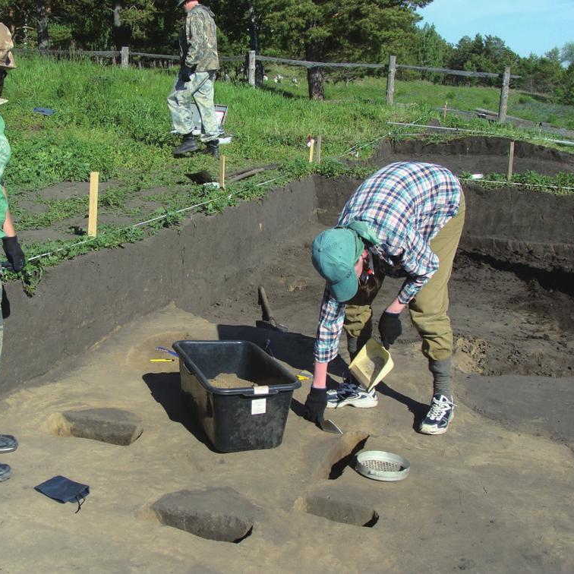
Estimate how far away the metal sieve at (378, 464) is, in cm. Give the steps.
Opposite edges: (354, 462), (409, 469)
Physical size ≈ 33.2 cm
Apparent size = √((409 - 354)² + (469 - 462)²) = 55 px
Focal length ≈ 750 px
Distance = focal length · physical size / apparent size = 750 · 33.2 / 55 = 452.7 cm
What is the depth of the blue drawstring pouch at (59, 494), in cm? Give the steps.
Opposite edges: (34, 486), (80, 509)
Physical size ≈ 26.4 cm
Apparent size = √((80 - 34)² + (509 - 486)²) = 51 px
Distance = focal length · physical size / apparent size = 750 · 26.4 / 51 = 388.2 cm
